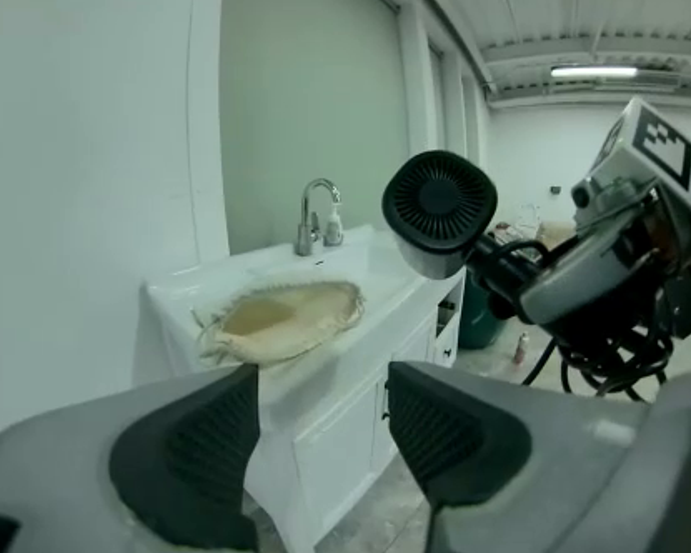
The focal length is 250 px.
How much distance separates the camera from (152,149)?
0.46 m

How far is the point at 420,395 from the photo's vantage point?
0.08 meters

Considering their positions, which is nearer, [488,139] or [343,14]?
[343,14]

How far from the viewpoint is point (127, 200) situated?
1.475ft

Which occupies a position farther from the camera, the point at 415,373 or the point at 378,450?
the point at 378,450

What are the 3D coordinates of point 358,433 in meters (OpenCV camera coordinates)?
(0.033, 0.346, 0.516)

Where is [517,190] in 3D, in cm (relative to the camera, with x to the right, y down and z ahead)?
(314.4, -147.1, 396.3)

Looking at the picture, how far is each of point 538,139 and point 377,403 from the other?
524.2 cm

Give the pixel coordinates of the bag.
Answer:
[282, 318]

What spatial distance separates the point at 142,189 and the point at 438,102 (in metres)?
2.85

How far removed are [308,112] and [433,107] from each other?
53.49 inches

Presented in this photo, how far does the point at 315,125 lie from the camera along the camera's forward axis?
3.427 feet

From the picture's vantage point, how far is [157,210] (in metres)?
0.51

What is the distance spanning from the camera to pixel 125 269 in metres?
0.48

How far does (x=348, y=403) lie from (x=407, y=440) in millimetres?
397

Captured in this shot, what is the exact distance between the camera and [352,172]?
4.307 feet

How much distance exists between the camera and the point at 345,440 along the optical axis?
1.556 feet

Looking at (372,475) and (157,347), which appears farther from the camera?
(372,475)
